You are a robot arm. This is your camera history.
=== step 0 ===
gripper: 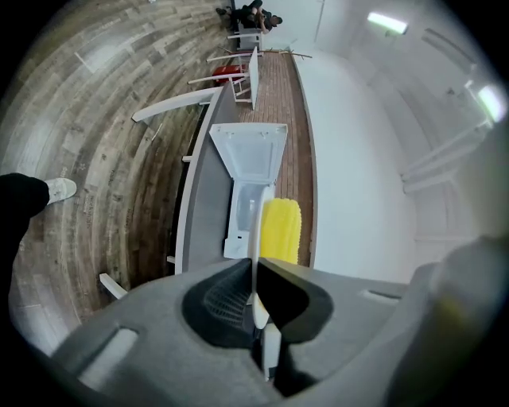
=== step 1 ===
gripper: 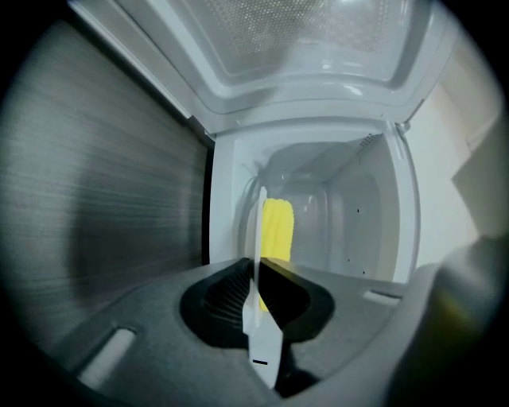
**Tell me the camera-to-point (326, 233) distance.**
32.6 cm.

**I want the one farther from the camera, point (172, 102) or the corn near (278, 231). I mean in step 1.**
The corn near (278, 231).

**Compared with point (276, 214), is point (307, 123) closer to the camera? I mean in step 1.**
Yes.

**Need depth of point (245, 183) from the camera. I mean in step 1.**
15.9 cm.

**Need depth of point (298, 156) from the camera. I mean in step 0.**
119.7 cm.

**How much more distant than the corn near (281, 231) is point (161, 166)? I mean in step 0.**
79.8 cm.

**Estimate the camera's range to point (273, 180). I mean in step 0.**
62.3 cm.

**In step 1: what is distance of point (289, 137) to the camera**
12.6 cm.

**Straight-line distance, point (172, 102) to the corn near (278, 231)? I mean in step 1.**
17.5 cm.

